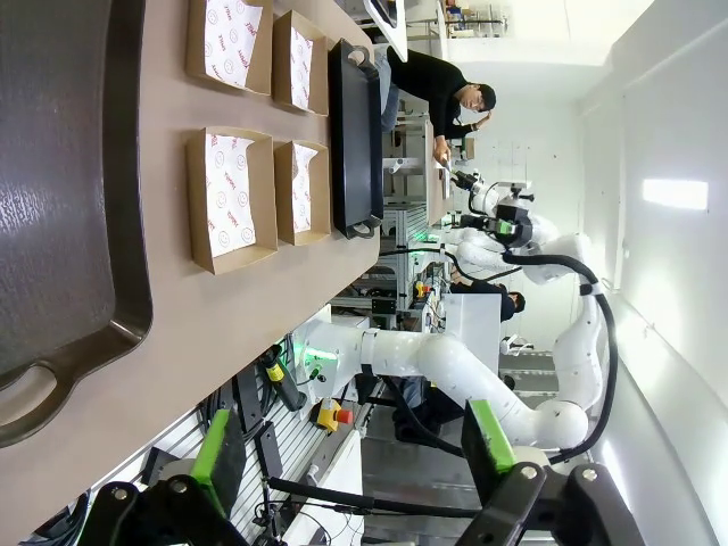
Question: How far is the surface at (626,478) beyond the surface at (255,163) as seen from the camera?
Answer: The surface at (626,478) is farther by 2.30 m.

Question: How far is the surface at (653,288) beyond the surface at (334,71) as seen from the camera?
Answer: The surface at (653,288) is farther by 2.04 m.

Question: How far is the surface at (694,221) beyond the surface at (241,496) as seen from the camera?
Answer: The surface at (694,221) is farther by 1.38 m.

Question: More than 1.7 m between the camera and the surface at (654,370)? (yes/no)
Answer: yes

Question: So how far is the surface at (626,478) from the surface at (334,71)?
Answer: The distance is about 3.80 m.

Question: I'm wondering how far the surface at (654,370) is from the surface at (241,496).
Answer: It's about 3.18 m.

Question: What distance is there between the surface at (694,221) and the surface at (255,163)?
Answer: I get 2.87 m.

